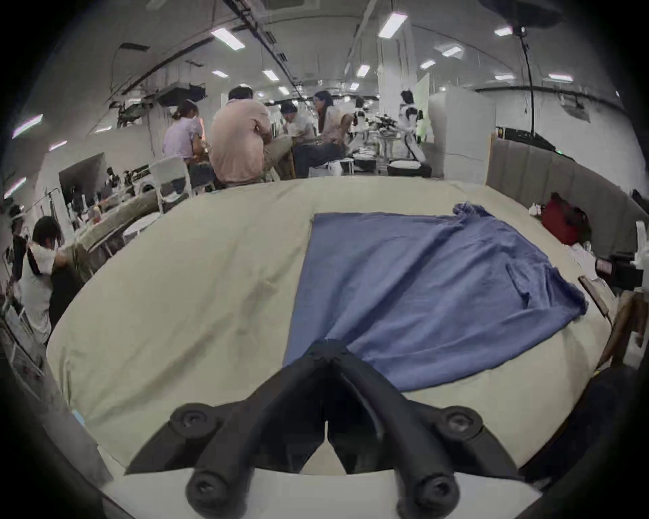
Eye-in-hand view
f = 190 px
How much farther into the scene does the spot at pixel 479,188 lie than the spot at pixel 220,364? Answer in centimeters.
66.5
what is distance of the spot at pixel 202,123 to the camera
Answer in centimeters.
112.2
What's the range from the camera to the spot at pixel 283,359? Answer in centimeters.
19.2
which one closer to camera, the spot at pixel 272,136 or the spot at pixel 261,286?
spot at pixel 261,286
